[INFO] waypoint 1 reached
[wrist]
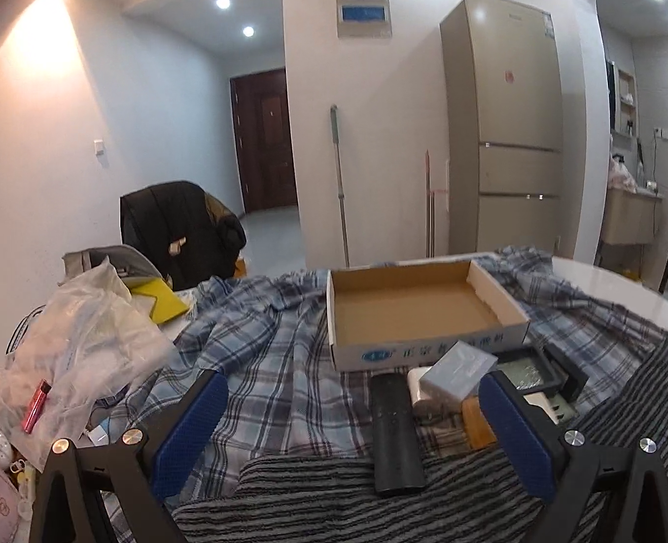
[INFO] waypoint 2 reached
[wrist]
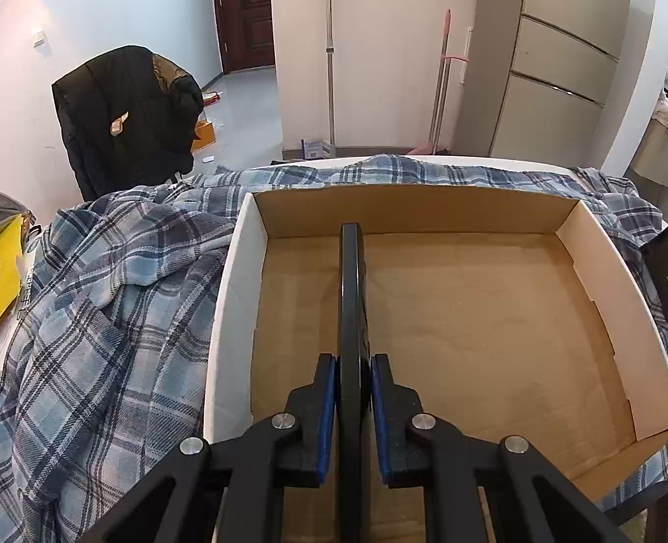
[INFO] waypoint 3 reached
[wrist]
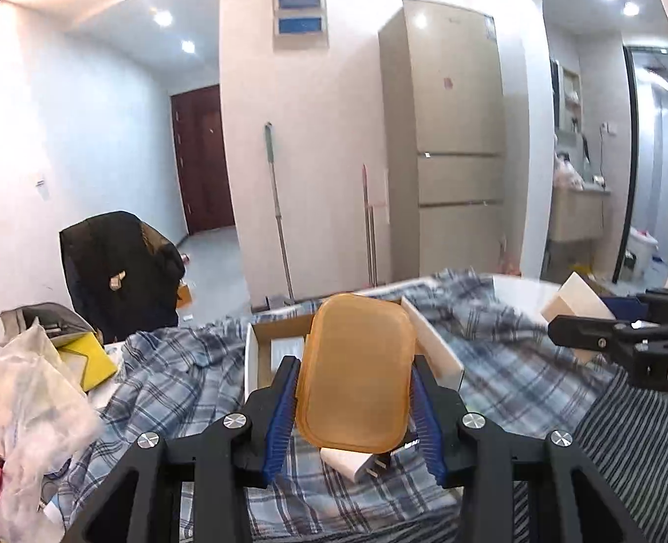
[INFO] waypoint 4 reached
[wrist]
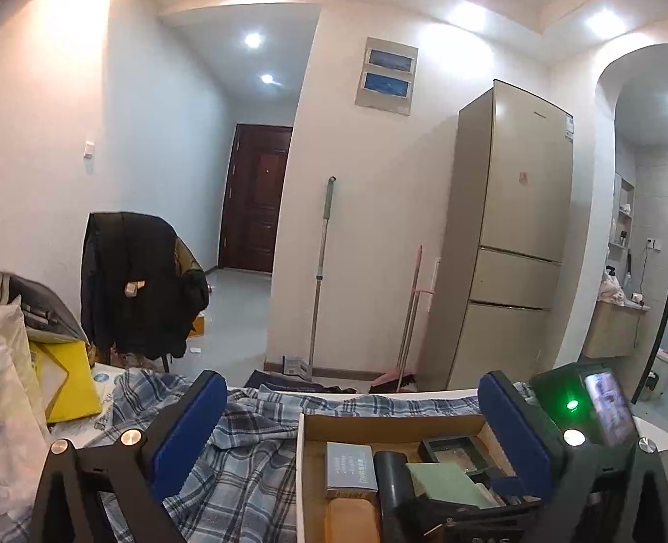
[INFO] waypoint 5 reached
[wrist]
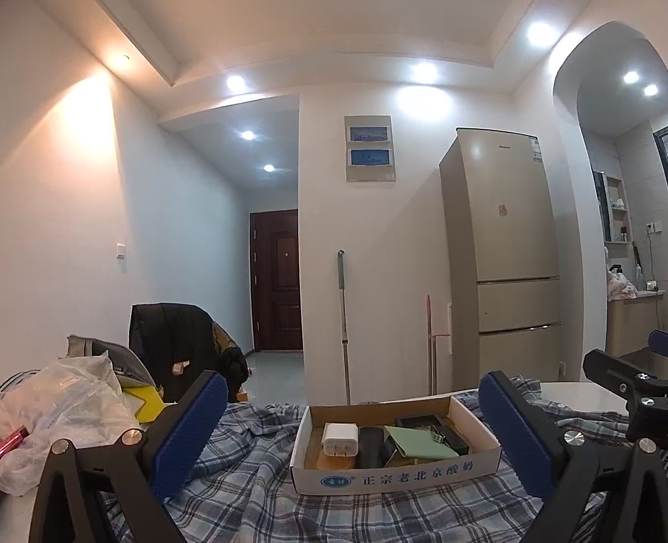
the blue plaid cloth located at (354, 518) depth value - 9 in
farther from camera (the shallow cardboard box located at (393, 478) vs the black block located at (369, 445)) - The black block
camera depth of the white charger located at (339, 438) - 13 in
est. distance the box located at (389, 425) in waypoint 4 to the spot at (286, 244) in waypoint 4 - 56 in
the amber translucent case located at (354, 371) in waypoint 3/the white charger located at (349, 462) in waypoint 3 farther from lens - The white charger
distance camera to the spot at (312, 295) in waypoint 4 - 67 in
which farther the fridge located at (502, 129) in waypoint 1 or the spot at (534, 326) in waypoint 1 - The fridge located at (502, 129) in waypoint 1
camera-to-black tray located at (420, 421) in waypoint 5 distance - 16 in
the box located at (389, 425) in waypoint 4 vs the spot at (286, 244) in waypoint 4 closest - The box located at (389, 425) in waypoint 4
